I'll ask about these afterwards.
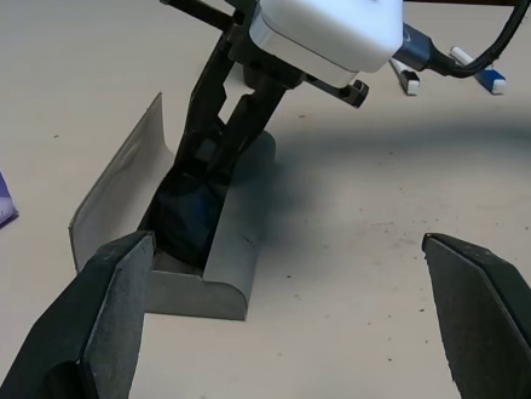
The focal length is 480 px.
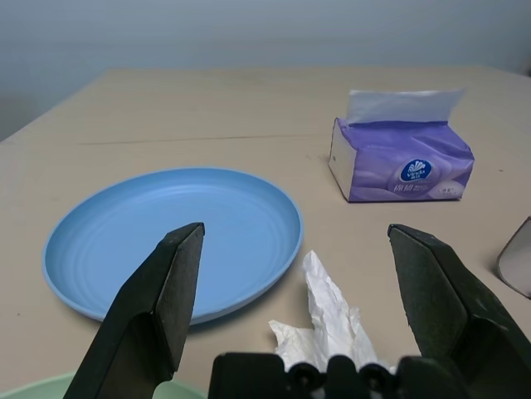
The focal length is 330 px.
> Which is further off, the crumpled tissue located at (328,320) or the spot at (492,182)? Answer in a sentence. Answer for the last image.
Of the crumpled tissue located at (328,320) and the spot at (492,182), the one with the larger depth is the spot at (492,182).
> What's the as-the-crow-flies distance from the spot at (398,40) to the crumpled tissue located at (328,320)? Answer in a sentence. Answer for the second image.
The direct distance between the spot at (398,40) and the crumpled tissue located at (328,320) works out to 49.2 inches.
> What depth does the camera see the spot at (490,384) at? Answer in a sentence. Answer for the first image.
The distance between the camera and the spot at (490,384) comes out to 3.5 inches.
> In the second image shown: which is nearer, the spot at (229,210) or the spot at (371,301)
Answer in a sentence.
Of the spot at (229,210) and the spot at (371,301), the lower depth value goes to the spot at (371,301).
